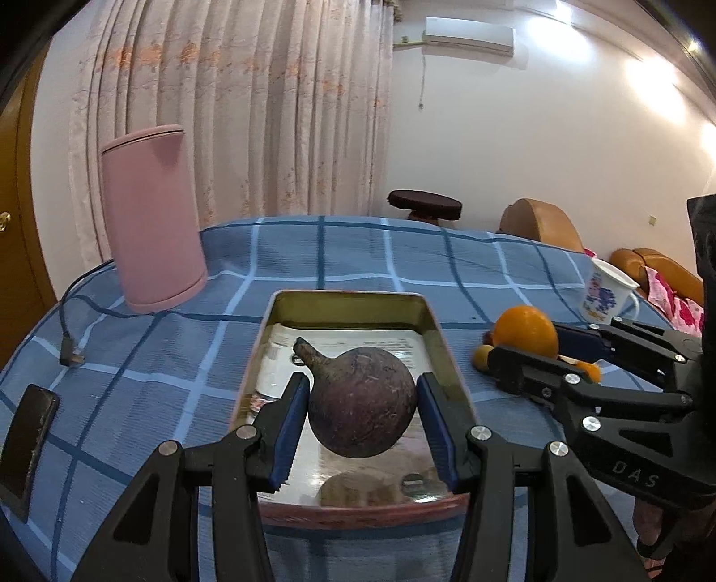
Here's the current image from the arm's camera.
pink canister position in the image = [152, 220]
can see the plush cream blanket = Nope.
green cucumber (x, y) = Not visible.
